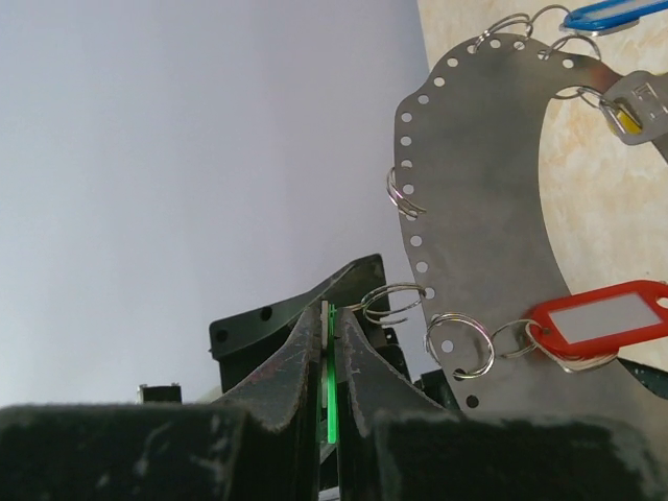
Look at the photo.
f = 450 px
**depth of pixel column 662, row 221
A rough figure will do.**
I'd say 0.32 m.

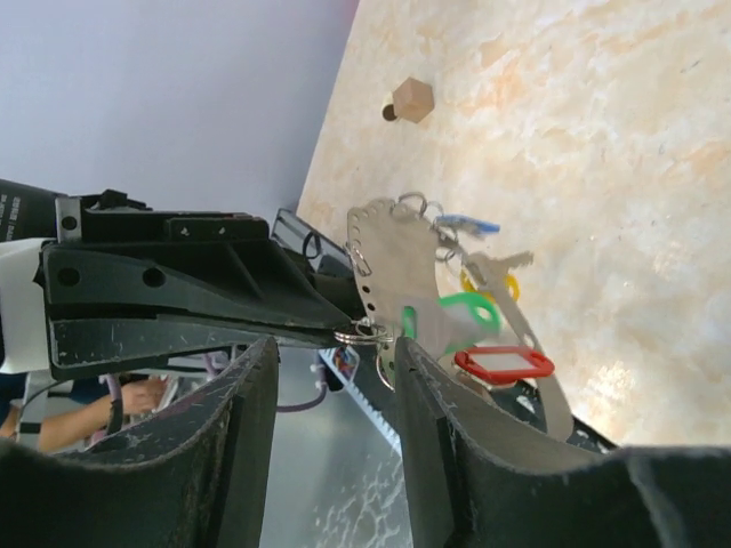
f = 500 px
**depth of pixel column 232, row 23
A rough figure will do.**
I'd say 0.69 m.

